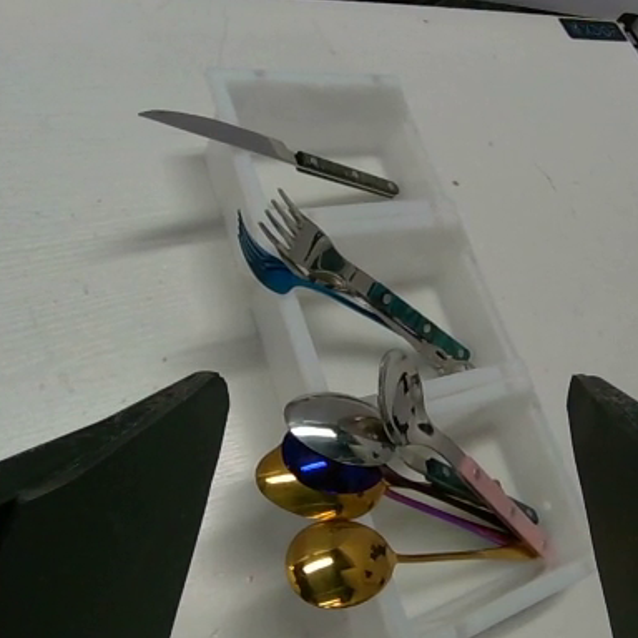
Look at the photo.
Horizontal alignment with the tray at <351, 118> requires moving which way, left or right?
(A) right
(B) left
B
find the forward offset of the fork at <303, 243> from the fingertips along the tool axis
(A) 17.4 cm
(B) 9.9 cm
A
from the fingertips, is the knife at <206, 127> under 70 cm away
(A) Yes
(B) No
A
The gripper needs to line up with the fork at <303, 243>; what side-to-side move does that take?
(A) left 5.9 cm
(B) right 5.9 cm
A
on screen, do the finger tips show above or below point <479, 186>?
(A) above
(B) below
B
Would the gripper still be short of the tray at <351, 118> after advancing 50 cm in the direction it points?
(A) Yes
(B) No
B
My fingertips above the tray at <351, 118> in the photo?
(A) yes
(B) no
B
